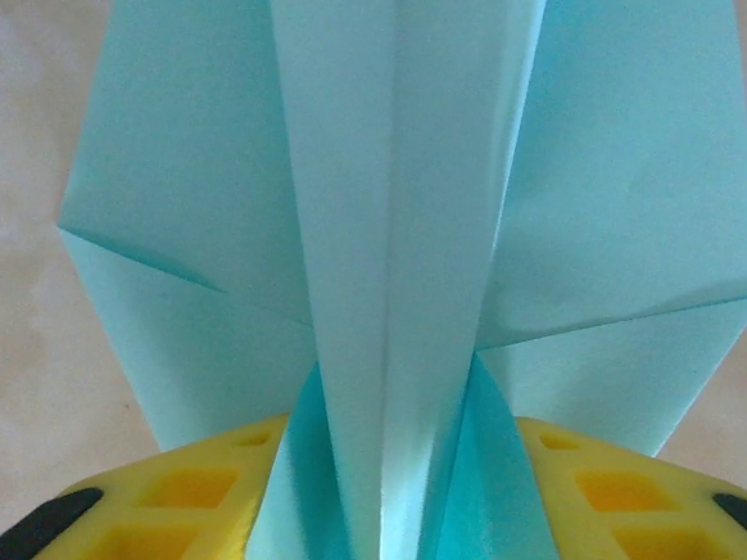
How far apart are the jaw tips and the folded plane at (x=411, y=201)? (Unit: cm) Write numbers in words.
five centimetres

